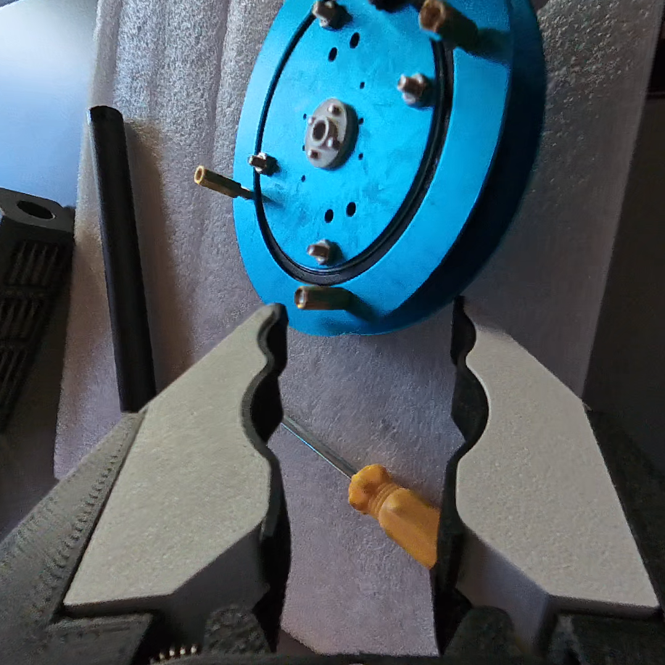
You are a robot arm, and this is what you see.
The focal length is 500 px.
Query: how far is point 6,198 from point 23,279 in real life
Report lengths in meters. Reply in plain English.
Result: The distance separating point 23,279 and point 6,198 is roughly 0.045 meters.
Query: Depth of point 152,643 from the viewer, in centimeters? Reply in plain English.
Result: The camera sees point 152,643 at a depth of 6.1 centimeters.
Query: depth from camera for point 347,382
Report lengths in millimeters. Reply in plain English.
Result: The camera is separated from point 347,382 by 183 millimeters.
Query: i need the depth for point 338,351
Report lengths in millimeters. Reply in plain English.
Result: Point 338,351 appears at a camera distance of 186 millimeters.
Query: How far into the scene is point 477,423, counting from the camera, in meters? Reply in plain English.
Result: The camera sees point 477,423 at a depth of 0.094 meters.
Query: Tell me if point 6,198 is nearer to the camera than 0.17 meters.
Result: no
